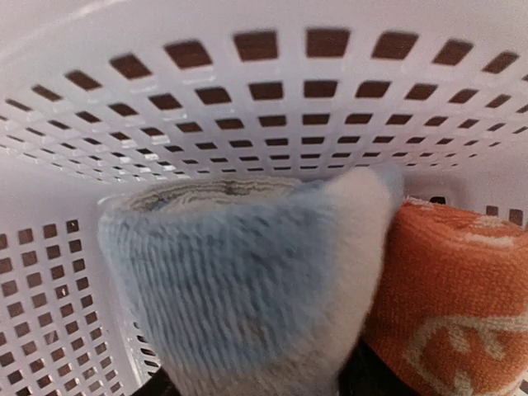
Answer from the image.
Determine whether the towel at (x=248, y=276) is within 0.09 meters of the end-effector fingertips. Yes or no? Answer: Yes.
